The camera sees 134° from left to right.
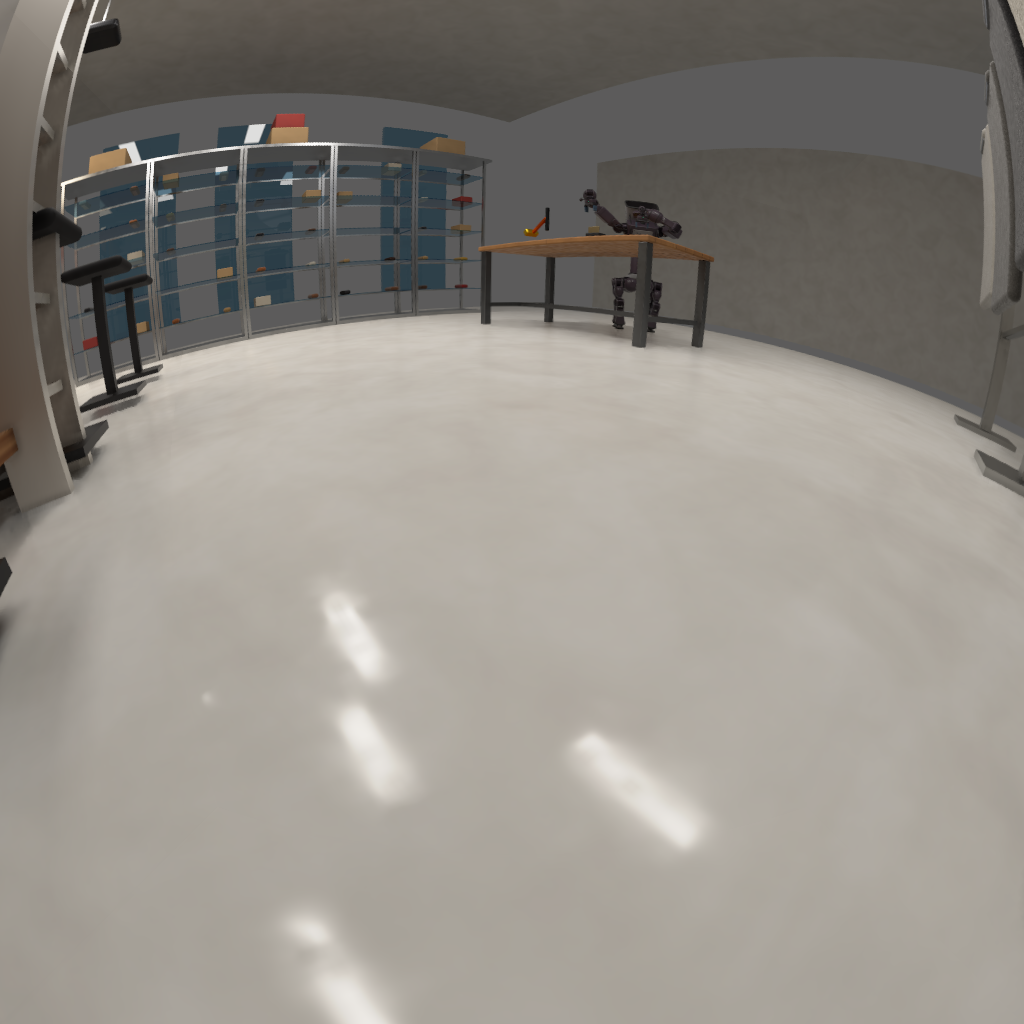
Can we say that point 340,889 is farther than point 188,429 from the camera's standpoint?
No

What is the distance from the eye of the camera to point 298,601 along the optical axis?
466 millimetres

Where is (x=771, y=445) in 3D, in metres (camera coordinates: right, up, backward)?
(0.696, 0.178, -1.021)

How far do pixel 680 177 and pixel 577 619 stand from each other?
38.948 ft

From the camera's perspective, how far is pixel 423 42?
3534 millimetres

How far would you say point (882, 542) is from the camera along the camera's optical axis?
59.4cm

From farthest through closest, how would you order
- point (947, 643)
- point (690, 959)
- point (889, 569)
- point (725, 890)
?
1. point (889, 569)
2. point (947, 643)
3. point (725, 890)
4. point (690, 959)

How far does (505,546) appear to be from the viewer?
58.4cm

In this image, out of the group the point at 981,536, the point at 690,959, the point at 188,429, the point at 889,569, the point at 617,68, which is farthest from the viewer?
the point at 617,68

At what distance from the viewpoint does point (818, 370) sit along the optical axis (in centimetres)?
303.6

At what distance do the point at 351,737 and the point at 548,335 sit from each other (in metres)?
3.187

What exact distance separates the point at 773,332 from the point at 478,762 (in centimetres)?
1030.5

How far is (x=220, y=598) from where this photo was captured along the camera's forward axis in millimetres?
456

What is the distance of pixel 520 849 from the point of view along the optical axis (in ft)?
0.790

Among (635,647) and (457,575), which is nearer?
(635,647)

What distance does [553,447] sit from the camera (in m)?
0.922

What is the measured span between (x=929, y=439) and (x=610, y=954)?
2.343 metres

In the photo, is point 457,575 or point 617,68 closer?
point 457,575

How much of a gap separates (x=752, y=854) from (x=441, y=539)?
1.687ft

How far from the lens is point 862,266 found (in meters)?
5.638

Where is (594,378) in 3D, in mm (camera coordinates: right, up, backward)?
(321, 520, -1627)

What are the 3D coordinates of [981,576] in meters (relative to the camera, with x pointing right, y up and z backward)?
(0.900, -0.124, -0.479)

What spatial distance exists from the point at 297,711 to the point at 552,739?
8.94 inches
